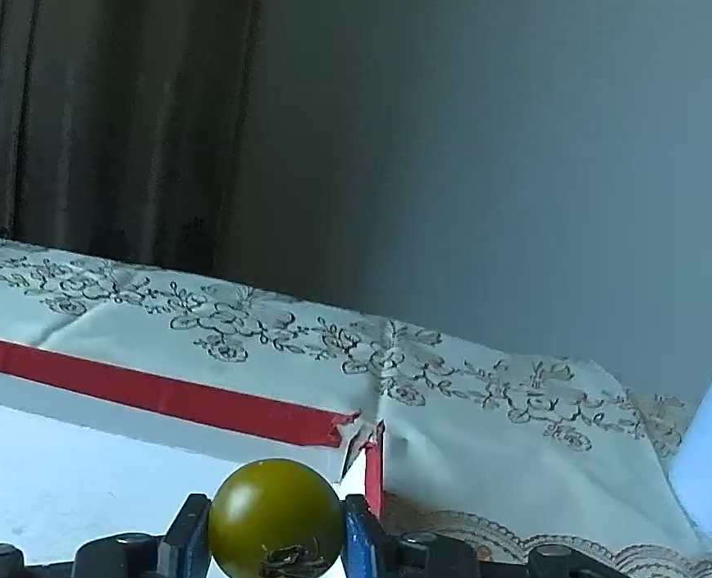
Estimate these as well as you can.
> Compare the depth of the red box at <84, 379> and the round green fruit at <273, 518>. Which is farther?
red box
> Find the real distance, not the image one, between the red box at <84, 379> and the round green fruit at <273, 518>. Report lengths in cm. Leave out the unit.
19.5
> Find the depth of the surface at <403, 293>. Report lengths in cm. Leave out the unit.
112.3
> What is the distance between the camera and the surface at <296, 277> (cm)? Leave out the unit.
120.9
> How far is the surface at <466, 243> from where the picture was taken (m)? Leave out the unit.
1.058
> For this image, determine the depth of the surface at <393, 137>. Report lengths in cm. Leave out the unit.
107.5
